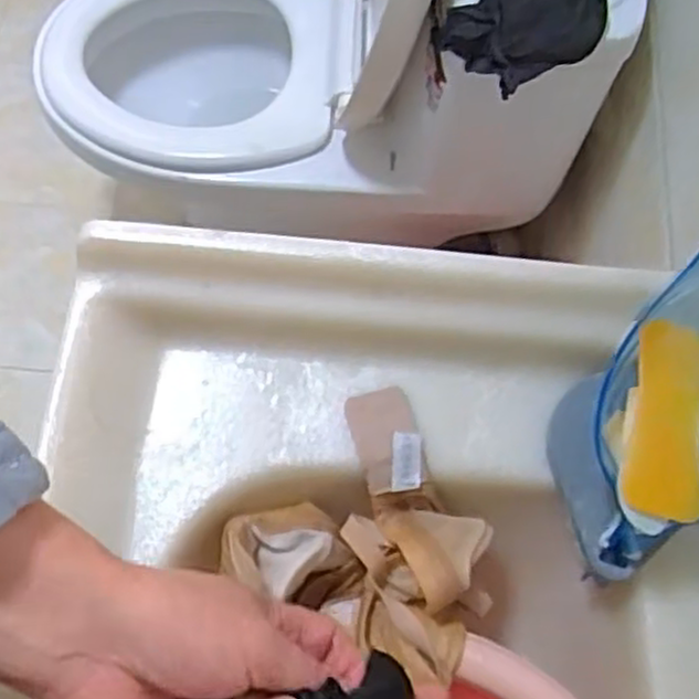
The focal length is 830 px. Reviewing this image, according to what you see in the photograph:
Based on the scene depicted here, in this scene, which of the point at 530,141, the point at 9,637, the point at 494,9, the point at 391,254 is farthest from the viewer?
the point at 530,141

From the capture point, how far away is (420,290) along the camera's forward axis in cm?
48.5

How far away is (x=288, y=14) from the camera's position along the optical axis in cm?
111.3

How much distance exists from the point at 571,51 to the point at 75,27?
772 mm

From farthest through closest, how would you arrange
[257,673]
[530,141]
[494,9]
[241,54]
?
[241,54], [530,141], [494,9], [257,673]

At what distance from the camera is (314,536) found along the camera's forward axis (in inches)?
19.82

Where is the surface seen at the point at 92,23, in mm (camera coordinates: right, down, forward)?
(-382, -484, 1178)

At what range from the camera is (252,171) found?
3.399 ft

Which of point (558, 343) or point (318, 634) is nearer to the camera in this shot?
point (318, 634)

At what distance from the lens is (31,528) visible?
11.44 inches

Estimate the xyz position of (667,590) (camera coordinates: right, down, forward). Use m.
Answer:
(0.177, 0.134, 0.492)

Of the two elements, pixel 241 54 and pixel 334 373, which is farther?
pixel 241 54

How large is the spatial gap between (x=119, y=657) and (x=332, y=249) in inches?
10.23

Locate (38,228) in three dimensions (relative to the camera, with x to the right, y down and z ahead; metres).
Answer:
(-0.541, -0.211, 1.395)

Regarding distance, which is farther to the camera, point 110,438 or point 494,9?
point 494,9

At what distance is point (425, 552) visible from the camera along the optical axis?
48.0cm

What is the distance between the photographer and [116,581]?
30.1 cm

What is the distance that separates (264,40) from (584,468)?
92.6cm

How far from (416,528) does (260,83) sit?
3.065ft

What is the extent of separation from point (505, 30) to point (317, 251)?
38.8cm

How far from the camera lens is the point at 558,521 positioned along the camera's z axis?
0.52 m

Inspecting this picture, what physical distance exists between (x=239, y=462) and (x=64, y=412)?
108 millimetres

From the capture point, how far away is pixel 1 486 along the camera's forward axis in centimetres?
27.8
